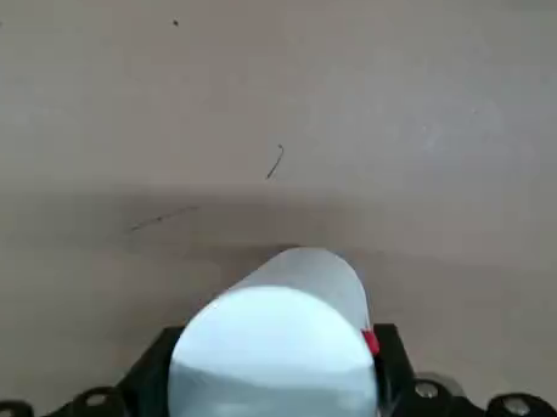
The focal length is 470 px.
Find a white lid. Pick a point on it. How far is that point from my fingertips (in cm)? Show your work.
Where the fingertips would meet: at (282, 339), depth ≈ 15.6 cm
White lid: at (273, 384), depth ≈ 12.2 cm
Ahead = object depth − fingertip depth = 12.2 − 15.6 = -3.4 cm
Right of the fingertips ≈ -0.1 cm
Down from the fingertips ≈ 0.0 cm
Straight-line distance = √(ahead² + right² + down²) = √((-3.4)² + (-0.1)² + 0.0²) = 3.4 cm
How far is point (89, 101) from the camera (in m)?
0.263
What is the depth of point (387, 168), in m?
0.258
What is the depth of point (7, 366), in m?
0.267
